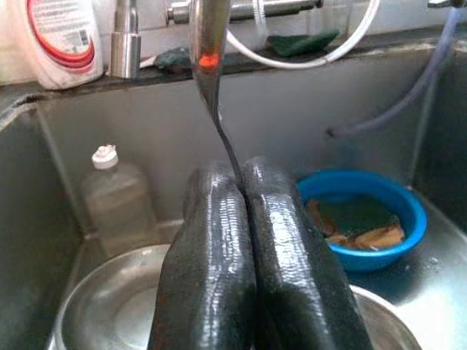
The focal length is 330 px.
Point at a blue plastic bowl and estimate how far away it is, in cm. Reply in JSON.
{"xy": [348, 184], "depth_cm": 48.0}
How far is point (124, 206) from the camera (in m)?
0.41
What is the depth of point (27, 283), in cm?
33.0
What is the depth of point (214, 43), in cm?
8.7
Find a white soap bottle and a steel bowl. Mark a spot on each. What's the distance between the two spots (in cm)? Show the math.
White soap bottle: at (56, 33), depth ≈ 38.1 cm
Steel bowl: at (105, 318), depth ≈ 36.1 cm
Offset across the image ≈ 32.4 cm
Depth offset = 38.1 - 36.1 = 2.0 cm
Distance = sqrt(offset across the image^2 + depth offset^2) = sqrt(32.4^2 + 2.0^2) = 32.5 cm
